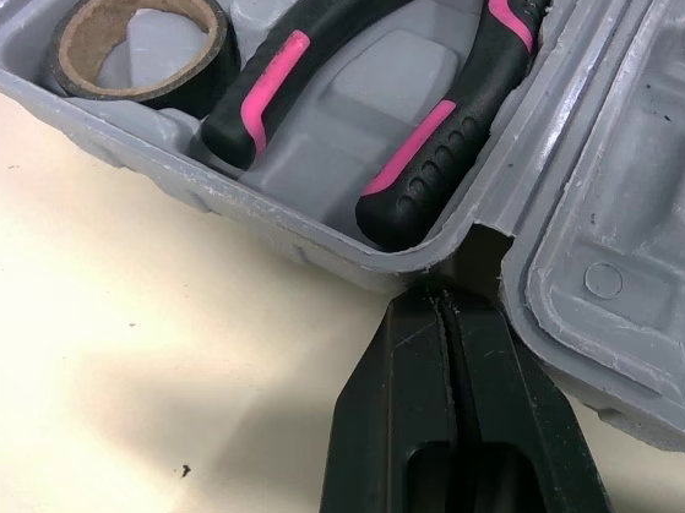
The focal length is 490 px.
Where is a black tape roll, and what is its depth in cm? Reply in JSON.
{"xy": [201, 67], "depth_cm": 10.4}
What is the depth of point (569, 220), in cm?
8.4
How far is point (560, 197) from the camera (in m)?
0.09
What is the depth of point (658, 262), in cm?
9.7
